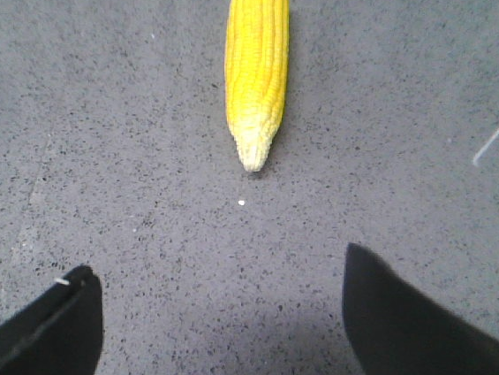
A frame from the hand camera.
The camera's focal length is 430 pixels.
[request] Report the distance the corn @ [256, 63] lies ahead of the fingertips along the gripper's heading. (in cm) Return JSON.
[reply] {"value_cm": 22.9}
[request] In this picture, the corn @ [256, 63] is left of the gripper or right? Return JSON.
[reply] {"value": "right"}
